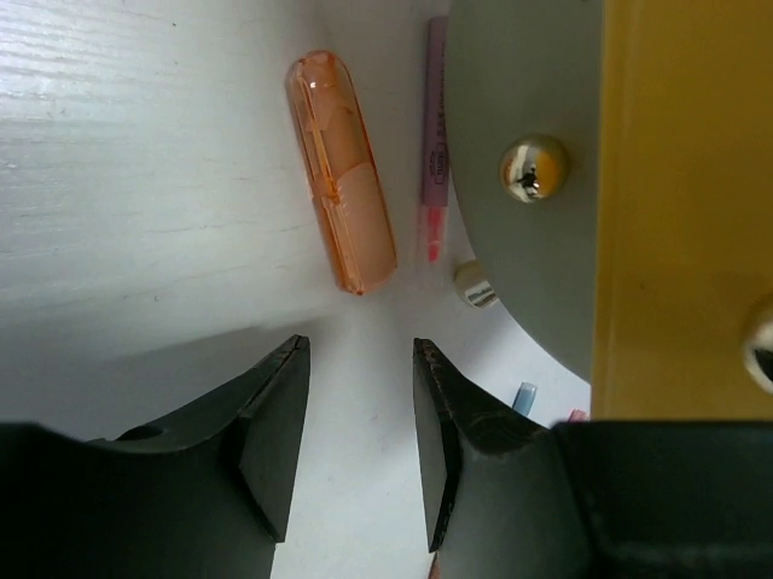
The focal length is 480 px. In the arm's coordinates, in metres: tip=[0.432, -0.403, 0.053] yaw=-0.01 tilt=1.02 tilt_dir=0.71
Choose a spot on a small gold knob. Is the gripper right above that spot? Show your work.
Small gold knob: pixel (535, 163)
Where the gripper would land: (289, 323)
Offset right in the picture: about 0.052 m
Offset up in the picture: about 0.056 m
Picture right, in the arm's axes = (cos(yaw), sin(yaw)) = (cos(-0.01), sin(-0.01)) = (1.000, -0.010)
Picture up, in the arm's axes = (-sin(yaw), cos(yaw)) = (0.010, 1.000)
Move = offset right * picture right + offset up * picture up = 0.052 * (1.000, -0.010) + 0.056 * (0.010, 1.000) = (0.053, 0.055) m
New position = tip + move = (0.432, -0.403) + (0.053, 0.055) = (0.485, -0.348) m
Distance to move = sqrt(0.053^2 + 0.055^2) = 0.076 m
Lined up (within 0.02 m)? 0.076 >= 0.02, so no
